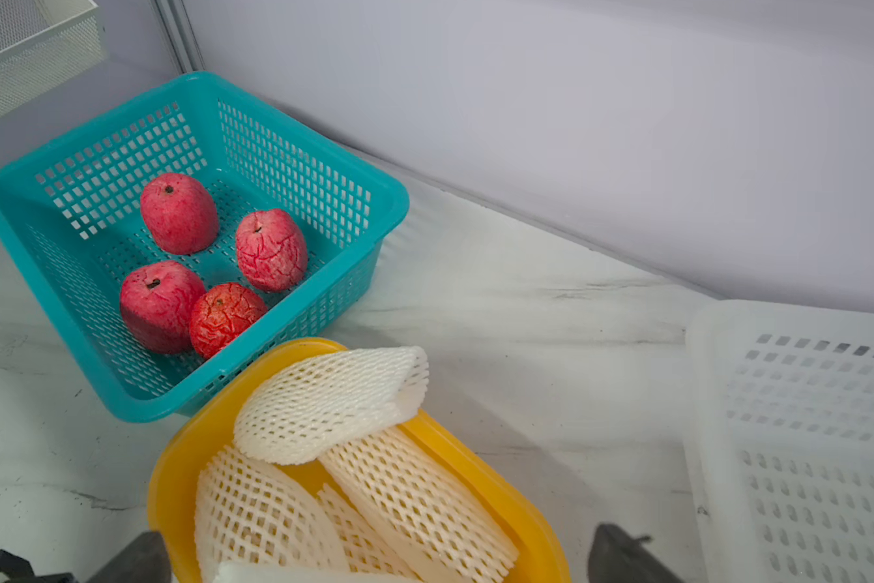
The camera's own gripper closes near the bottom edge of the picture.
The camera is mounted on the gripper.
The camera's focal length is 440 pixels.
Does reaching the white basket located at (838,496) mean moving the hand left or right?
Right
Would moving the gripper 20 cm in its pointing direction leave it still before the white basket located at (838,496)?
Nope
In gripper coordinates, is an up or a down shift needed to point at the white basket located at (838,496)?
Down
